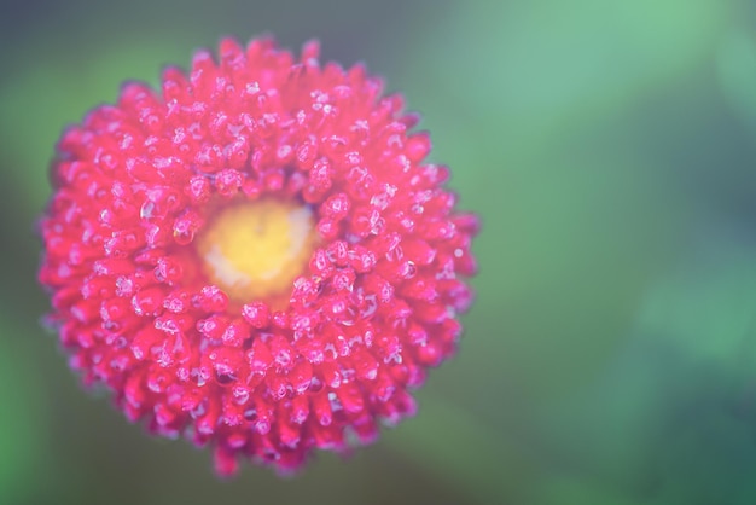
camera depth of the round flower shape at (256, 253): 10.4 centimeters
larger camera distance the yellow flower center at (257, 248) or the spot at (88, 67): the spot at (88, 67)
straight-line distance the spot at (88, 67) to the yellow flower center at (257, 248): 3.9 centimeters
